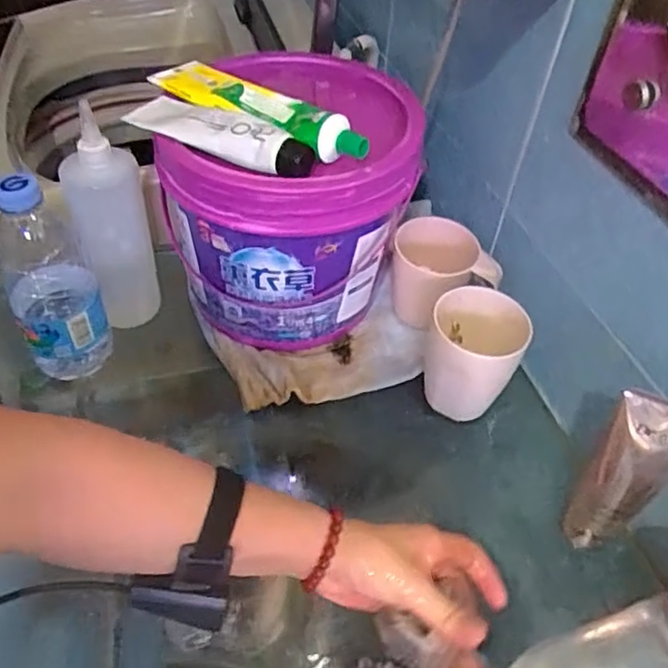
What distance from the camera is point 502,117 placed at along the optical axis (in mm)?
595

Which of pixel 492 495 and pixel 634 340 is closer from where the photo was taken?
pixel 634 340

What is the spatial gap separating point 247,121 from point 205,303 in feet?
0.643

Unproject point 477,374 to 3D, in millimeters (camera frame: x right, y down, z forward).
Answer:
(112, 31, 504)

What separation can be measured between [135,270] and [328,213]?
20.4cm

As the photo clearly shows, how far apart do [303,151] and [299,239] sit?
0.069 m

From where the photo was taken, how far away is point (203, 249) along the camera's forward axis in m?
0.533

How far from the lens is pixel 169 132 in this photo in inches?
19.25

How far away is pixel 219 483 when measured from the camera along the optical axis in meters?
0.434

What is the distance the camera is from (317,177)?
460 mm

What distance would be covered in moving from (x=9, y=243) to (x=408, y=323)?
14.29 inches

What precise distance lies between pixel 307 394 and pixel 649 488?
27.2 centimetres

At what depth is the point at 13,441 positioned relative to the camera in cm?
35.8

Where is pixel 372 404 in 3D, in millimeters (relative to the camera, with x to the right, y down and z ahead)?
(34, 64, 584)

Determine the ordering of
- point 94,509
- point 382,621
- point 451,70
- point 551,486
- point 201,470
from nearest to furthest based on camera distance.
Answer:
point 94,509
point 201,470
point 382,621
point 551,486
point 451,70

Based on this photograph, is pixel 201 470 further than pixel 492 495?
No

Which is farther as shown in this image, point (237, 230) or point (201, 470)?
point (237, 230)

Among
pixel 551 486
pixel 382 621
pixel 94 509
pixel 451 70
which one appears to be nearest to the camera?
pixel 94 509

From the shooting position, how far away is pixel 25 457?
358 mm

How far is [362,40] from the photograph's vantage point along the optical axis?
0.814 metres

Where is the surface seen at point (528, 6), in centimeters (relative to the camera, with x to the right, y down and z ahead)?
(16.4, -27.8, 52.4)

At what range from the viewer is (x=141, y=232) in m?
0.536

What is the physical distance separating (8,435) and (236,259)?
0.225 meters
